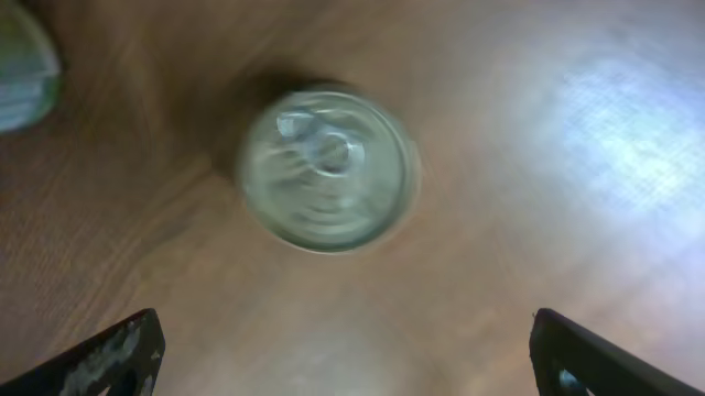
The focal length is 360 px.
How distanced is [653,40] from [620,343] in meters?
0.192

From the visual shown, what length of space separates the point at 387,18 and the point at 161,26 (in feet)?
0.338

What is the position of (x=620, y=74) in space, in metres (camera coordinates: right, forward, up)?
(0.128, 0.167, 0.058)

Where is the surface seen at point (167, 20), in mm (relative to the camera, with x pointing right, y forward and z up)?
(-82, 161, 80)

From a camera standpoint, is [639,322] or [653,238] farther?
[639,322]

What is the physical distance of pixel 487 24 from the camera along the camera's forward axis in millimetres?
159

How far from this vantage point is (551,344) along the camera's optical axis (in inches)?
3.36

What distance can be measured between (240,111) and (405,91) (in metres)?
0.082

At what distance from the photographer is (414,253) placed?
210 millimetres

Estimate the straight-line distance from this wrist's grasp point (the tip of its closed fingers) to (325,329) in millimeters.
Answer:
153

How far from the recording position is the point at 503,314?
228 mm

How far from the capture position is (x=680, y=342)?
0.236 metres

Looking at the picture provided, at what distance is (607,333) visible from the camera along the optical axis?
23.4 centimetres

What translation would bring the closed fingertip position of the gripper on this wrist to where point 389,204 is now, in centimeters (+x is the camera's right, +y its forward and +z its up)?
(1.8, 6.8, 3.2)

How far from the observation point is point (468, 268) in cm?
21.4

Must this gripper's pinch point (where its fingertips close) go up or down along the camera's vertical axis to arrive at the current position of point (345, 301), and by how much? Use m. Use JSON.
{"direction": "down", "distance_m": 0.032}

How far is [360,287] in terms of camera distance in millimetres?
222

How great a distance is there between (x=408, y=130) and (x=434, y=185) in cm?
3.4

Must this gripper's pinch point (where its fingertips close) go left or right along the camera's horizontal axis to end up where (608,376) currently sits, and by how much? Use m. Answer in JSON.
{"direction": "right", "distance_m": 0.050}

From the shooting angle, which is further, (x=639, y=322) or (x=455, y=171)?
(x=639, y=322)

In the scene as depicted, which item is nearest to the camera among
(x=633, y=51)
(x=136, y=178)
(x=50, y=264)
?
(x=633, y=51)

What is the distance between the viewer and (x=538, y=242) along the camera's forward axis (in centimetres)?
20.6

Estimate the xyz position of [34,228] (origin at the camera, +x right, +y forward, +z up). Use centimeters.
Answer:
(-18.5, 20.9, -1.9)

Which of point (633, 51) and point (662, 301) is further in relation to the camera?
point (662, 301)

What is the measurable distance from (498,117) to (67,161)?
227 mm

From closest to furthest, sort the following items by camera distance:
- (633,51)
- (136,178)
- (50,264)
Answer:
1. (633,51)
2. (136,178)
3. (50,264)
